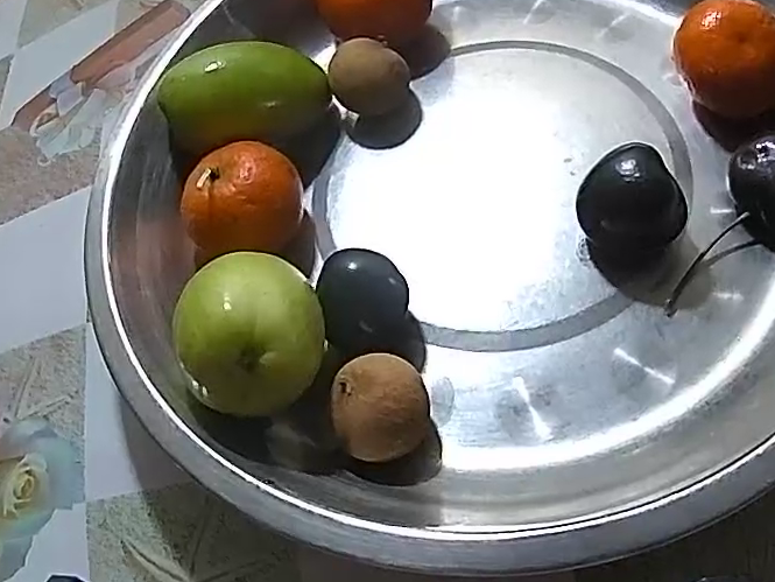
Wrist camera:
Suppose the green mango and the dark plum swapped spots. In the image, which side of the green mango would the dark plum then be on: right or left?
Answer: Left.
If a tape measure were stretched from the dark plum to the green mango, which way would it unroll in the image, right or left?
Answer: Left.
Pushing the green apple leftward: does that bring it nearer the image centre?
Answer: No.
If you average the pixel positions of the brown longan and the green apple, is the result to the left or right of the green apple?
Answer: Right.
